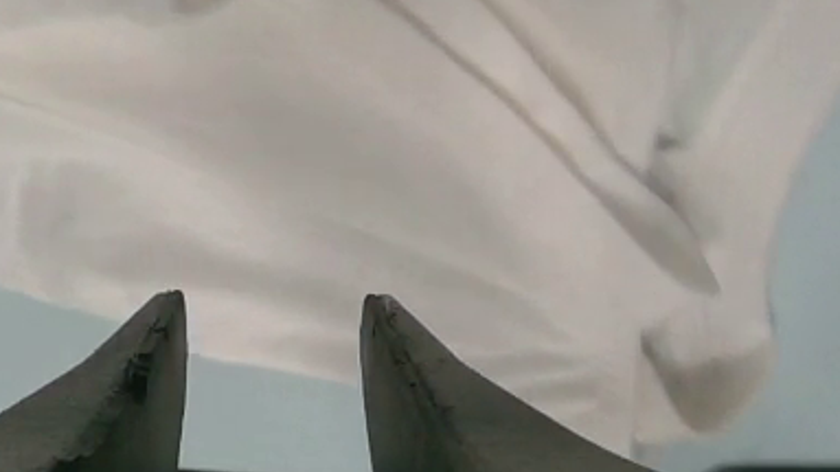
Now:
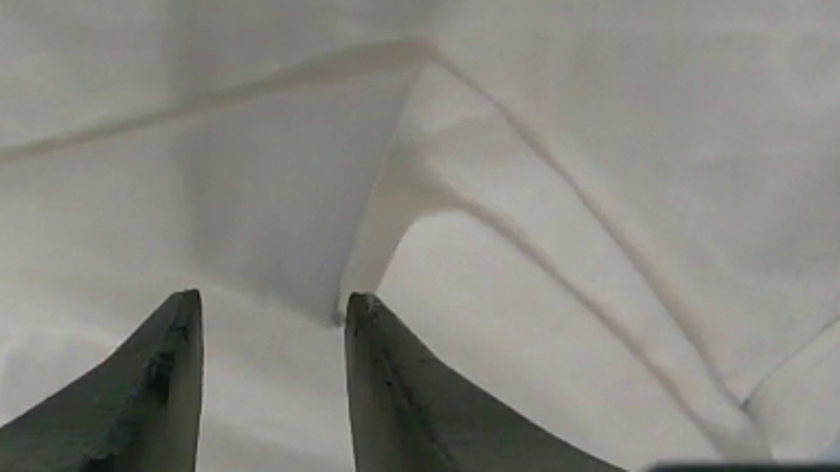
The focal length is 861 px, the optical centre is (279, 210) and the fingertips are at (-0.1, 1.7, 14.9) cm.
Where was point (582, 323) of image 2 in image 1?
[463, 88]
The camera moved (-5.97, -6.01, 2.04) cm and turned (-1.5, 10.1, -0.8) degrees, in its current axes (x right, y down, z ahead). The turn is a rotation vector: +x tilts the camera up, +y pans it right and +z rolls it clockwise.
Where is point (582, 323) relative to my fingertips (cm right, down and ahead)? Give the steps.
Same point in image 1: (463, 88)
Lens distortion: small
Corrected for the turn = (463, 88) rotated by (1.5, -10.1, 0.8) degrees = (311, 69)
Disparity in x = 311 - 582 = -271 px
Pixels from centre = 311 - 279 = 32 px
Depth = (focal length * move right - pixels from centre * move ahead) / disparity = (861 * (-5.97) - 32 * 2.04) / (-271) = (-5140.17 - 65.28) / (-271) = -5205.45 / (-271) = 19.2 cm
Right of the camera = (x - centre x) * depth / focal length = (582 - 279) * 19.2 / 861 = 6.8 cm
Down from the camera = (y - centre y) * depth / focal length = (323 - 210) * 19.2 / 861 = 2.5 cm
From the fingertips = (right, down, depth) - fingertips = (6.8, 2.5, 19.2) - (-0.1, 1.7, 14.9) = (6.9, 0.8, 4.3) cm
Is that point where the fingertips would close? no
